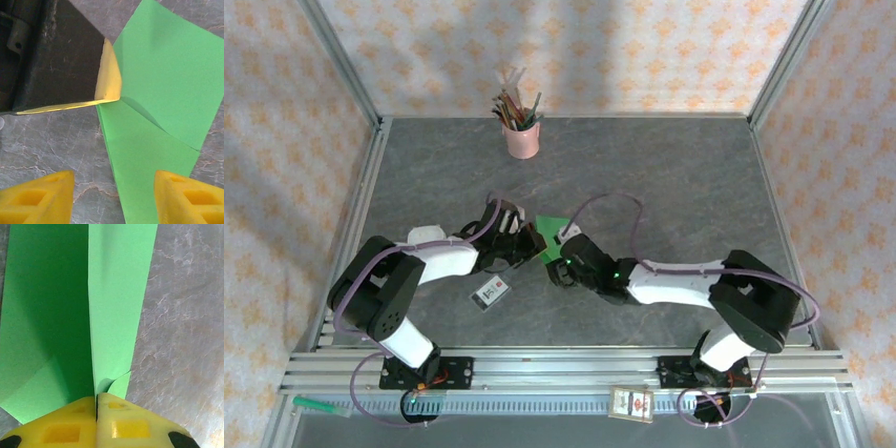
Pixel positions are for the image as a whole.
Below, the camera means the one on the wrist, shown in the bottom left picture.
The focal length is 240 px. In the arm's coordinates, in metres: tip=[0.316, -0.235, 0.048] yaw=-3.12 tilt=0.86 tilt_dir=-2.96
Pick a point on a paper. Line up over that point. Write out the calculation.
Paper: pixel (71, 282)
Going straight down, the gripper lands at: (51, 376)
Gap right in the image ≈ 0.015 m
Gap up in the image ≈ 0.045 m
Image right, in the arm's axes = (cos(yaw), sin(yaw)) = (cos(-3.12), sin(-3.12)) = (-1.000, -0.022)
Image up, in the arm's axes = (-sin(yaw), cos(yaw)) = (0.022, -1.000)
Move = gap right × image right + gap up × image up = 0.015 × (-1.000, -0.022) + 0.045 × (0.022, -1.000) = (-0.014, -0.045) m
New position = tip + move = (0.316, -0.235) + (-0.014, -0.045) = (0.302, -0.280) m
Length of the move = √((-0.014)² + (-0.045)²) = 0.047 m
Lined up to begin with (within 0.02 m)? 0.047 ≥ 0.02, so no
